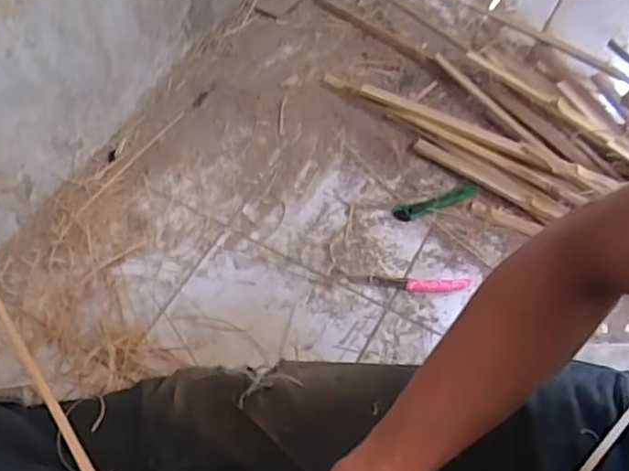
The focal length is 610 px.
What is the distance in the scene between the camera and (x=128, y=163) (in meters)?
1.089

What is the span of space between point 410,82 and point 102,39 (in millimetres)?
571

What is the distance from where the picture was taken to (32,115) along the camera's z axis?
926 mm

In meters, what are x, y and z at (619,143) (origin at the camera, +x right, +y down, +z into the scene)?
(0.472, -0.144, 1.001)

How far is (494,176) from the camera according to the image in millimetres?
1051

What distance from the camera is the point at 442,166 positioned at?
42.24 inches

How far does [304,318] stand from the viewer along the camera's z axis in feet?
3.089

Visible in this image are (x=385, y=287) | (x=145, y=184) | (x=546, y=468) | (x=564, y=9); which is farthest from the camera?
(x=564, y=9)

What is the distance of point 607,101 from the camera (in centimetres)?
117.1

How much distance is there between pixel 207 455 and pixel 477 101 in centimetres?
80.9

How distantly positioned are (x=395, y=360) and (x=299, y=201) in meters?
0.312

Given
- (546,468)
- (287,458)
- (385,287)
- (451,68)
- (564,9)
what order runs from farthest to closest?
(564,9) > (451,68) > (385,287) > (287,458) > (546,468)

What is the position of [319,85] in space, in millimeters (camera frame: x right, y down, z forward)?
(9, -293, 1192)

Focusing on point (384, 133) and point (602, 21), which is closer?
point (384, 133)

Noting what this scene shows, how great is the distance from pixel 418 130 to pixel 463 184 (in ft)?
0.414

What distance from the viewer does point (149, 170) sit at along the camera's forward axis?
1085 mm

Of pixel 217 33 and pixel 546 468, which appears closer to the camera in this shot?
pixel 546 468

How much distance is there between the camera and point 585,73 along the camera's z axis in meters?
1.170

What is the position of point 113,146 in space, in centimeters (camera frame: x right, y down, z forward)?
(-37.7, -16.7, 111.1)

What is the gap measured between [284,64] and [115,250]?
51.9 centimetres

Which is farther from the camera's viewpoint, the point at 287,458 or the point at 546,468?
the point at 287,458

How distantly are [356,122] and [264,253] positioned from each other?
0.312m

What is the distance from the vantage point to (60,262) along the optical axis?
97.3 centimetres
